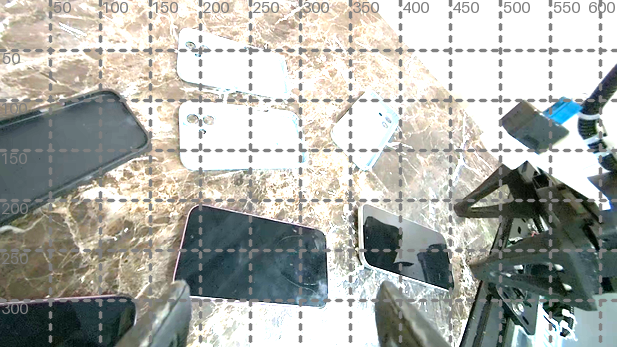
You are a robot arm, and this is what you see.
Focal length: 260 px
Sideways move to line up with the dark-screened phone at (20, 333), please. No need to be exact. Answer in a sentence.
I'd say 0.16 m to the left.
